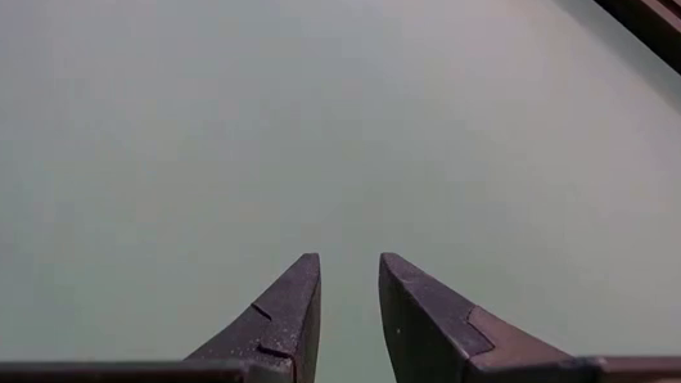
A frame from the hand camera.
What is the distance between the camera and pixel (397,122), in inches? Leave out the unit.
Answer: 9.3
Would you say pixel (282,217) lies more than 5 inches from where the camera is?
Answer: yep
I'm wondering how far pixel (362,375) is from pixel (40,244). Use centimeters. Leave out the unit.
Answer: 18.6
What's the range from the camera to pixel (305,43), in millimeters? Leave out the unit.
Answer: 259
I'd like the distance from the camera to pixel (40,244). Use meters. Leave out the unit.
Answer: 0.218
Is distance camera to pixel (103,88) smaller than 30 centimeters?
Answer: yep
